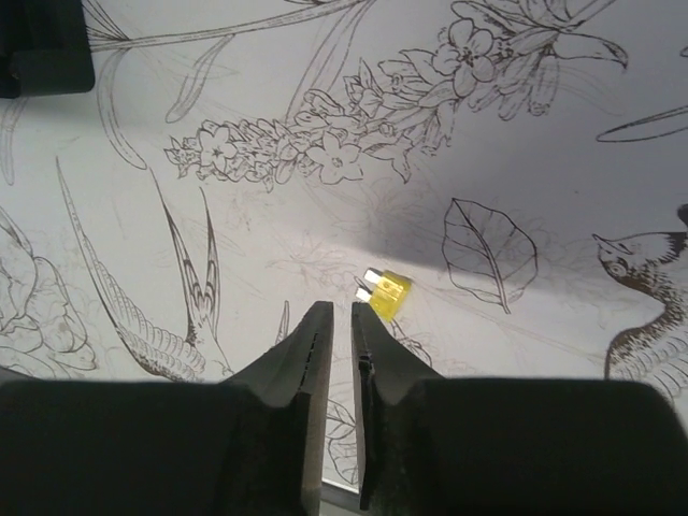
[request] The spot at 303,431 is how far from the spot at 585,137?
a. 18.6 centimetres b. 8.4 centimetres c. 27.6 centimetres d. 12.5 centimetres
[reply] d. 12.5 centimetres
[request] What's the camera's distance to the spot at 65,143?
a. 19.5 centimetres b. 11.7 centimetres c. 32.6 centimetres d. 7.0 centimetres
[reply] a. 19.5 centimetres
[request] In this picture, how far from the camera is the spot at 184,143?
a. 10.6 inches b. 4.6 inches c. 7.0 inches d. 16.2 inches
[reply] c. 7.0 inches
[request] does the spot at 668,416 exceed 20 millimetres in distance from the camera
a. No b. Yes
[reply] b. Yes
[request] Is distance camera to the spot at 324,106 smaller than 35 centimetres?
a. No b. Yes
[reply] b. Yes
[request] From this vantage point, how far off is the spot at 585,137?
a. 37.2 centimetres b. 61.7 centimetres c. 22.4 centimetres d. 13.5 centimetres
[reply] d. 13.5 centimetres
